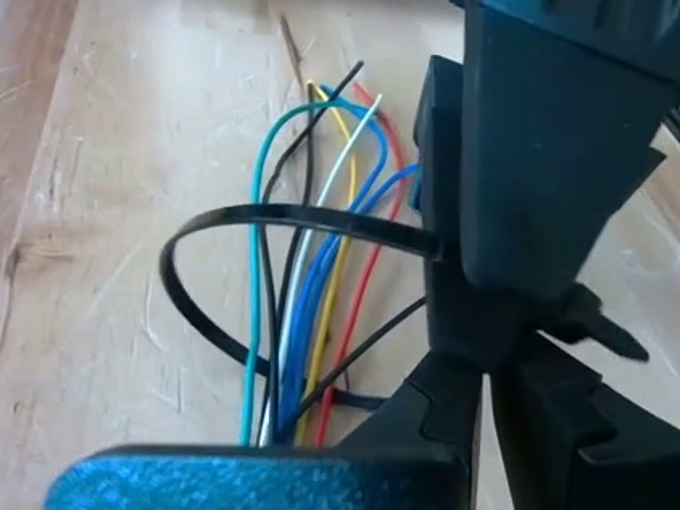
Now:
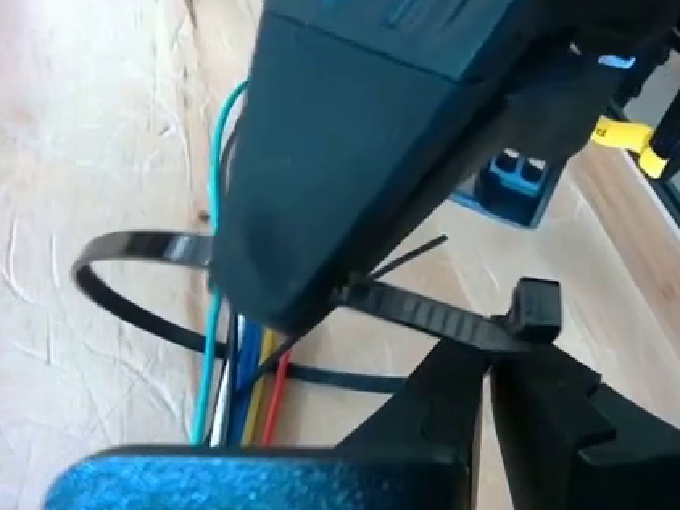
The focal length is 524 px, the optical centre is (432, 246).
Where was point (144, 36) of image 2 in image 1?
[258, 99]
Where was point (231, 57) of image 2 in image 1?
[333, 116]
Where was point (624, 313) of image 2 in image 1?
out of view
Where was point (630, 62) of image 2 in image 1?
moved
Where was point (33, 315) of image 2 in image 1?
[166, 363]
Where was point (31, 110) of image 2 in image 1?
[164, 170]
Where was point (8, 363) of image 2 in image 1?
[146, 409]
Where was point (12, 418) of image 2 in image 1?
hidden
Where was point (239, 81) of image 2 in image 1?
[342, 138]
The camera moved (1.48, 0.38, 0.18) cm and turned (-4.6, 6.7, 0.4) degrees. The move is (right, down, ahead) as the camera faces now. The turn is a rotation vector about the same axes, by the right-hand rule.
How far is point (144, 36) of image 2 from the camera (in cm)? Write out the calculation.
Match in image 1: (258, 99)
Lens distortion: small
Corrected for the turn = (258, 99) rotated by (4.6, -6.7, -0.4) degrees = (180, 46)
Disparity in x = 180 - 144 = 36 px
Pixels from centre = 180 - 432 = -252 px
Depth = (focal length · move right - pixels from centre · move ahead) / disparity = (524 · 1.48 - (-252) · 0.18) / 36 = (775.52 - (-45.36)) / 36 = 820.88 / 36 = 22.8 cm
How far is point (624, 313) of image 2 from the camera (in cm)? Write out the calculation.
Match in image 1: out of view, so can't triangulate
Depth by eye ≈ 22.2 cm
